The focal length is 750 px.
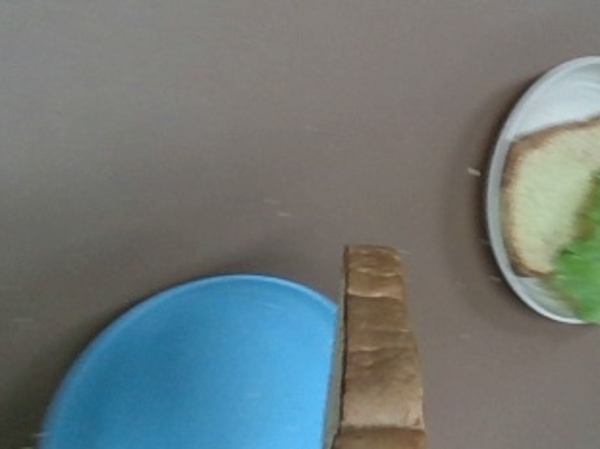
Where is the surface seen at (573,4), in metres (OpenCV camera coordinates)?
(0.203, -0.164, 0.536)

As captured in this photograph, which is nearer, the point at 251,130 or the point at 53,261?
the point at 53,261

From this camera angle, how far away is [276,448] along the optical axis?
473mm

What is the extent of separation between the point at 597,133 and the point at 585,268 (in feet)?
0.329

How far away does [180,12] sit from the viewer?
422 mm

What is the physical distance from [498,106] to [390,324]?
0.372 m

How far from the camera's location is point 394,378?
0.161m

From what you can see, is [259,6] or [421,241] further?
[421,241]

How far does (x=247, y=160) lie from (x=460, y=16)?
17.8 centimetres

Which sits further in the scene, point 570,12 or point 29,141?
point 570,12

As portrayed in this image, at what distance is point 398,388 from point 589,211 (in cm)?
42.5

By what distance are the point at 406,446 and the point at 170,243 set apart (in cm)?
30.8

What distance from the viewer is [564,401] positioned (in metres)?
0.582

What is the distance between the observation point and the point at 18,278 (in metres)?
0.406

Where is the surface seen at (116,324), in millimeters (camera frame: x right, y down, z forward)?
(-95, 53, 410)

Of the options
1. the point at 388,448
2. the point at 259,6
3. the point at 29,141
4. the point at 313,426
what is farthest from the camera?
the point at 313,426

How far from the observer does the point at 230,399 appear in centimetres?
45.6

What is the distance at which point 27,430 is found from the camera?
1.367ft

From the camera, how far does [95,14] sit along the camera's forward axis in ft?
1.331

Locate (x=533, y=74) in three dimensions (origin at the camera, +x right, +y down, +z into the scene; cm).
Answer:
(16.9, -11.0, 52.8)

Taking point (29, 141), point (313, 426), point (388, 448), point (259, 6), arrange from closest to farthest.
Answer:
point (388, 448) → point (29, 141) → point (259, 6) → point (313, 426)

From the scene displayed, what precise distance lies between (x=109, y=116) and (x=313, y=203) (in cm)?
12.8

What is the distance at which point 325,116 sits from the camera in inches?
18.30
